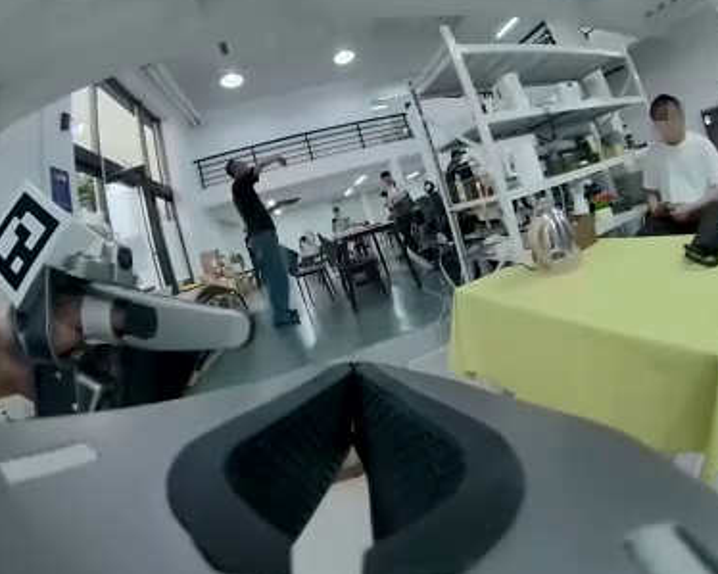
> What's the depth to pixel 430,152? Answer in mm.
Along the camera's viewing axis, pixel 430,152 is 1832mm out.
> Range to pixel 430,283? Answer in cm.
The estimated depth of pixel 430,283 from the camera is 303.3cm.
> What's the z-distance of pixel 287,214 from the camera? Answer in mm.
From where the picture was taken, pixel 287,214 is about 6352mm away.
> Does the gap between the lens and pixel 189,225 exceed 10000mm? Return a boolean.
False
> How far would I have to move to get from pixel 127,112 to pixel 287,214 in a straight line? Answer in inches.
The Euclidean distance from pixel 127,112 to pixel 287,214 measures 155.3in.
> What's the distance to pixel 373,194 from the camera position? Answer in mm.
Relative to the camera, pixel 373,194 sits at a depth of 6418mm.
